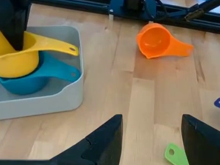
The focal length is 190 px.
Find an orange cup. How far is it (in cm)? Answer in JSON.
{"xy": [159, 40], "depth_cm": 42.8}
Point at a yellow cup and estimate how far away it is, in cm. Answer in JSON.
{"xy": [6, 55], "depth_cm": 26.2}
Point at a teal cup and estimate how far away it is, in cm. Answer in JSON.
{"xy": [33, 81], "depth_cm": 31.6}
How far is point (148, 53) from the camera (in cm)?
43.2
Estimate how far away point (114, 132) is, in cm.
8.0
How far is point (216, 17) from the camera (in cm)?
54.7
